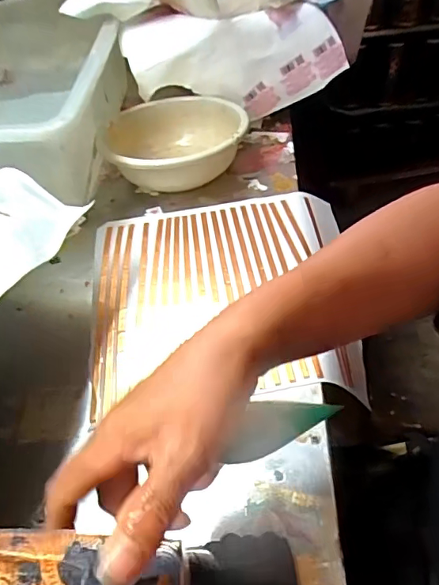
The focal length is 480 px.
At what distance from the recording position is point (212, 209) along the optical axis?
581 millimetres

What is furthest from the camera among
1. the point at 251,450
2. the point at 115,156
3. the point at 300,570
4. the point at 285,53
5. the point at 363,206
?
the point at 363,206

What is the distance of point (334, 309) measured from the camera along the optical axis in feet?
0.936

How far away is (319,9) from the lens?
64.0 cm

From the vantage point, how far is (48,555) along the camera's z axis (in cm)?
20.9

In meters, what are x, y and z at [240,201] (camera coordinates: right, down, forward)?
(0.026, -0.110, 0.585)

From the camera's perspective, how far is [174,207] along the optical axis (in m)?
0.602

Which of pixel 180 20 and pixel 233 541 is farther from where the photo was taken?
pixel 180 20

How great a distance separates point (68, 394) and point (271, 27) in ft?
1.715

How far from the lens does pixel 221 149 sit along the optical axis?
569 millimetres

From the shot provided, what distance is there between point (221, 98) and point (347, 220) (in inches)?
37.12

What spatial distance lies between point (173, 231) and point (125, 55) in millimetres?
270

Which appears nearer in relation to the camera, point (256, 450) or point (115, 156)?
point (256, 450)

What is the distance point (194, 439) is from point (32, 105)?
1.804 ft

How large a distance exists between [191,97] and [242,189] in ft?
0.581

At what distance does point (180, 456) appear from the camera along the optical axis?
0.694 feet

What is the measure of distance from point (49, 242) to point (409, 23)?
1.235 meters

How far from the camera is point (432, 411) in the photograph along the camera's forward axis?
910 mm

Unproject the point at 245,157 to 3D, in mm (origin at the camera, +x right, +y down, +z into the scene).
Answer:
(36, -188, 672)

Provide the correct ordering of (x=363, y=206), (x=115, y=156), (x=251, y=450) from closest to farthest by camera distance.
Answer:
(x=251, y=450), (x=115, y=156), (x=363, y=206)

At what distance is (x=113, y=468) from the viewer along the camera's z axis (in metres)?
0.237

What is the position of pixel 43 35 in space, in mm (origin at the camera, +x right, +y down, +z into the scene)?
(-281, -411, 767)

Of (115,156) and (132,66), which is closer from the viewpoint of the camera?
(115,156)
